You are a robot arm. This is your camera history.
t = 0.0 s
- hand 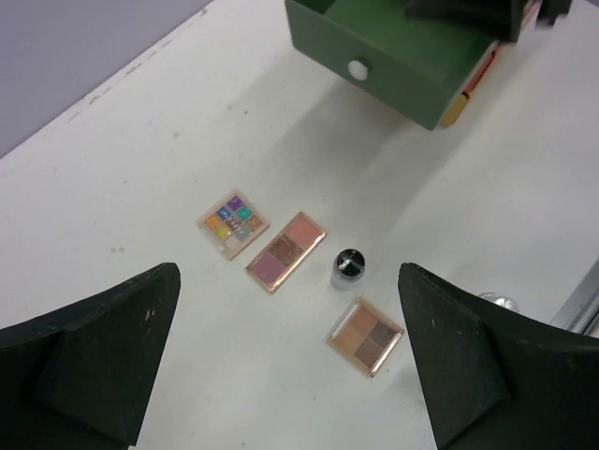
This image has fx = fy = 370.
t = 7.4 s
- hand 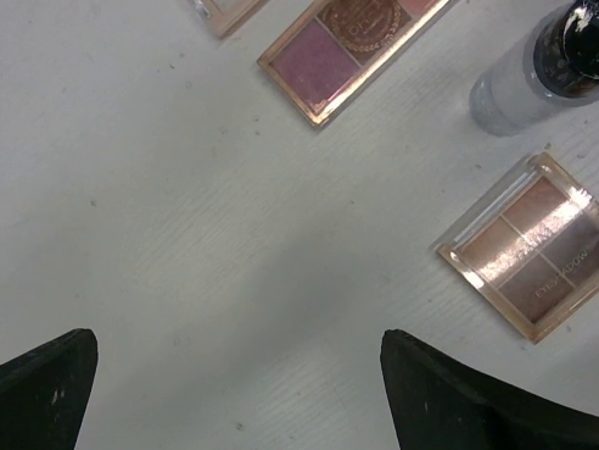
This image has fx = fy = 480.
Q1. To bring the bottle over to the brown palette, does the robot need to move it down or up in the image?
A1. Down

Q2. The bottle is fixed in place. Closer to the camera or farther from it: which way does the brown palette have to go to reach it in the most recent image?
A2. Closer

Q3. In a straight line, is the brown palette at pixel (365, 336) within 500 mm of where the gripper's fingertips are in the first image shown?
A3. Yes

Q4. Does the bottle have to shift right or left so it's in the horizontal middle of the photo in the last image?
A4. Left

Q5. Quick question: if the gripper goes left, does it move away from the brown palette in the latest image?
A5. Yes

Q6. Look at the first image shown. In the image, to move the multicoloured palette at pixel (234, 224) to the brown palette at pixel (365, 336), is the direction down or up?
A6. Down

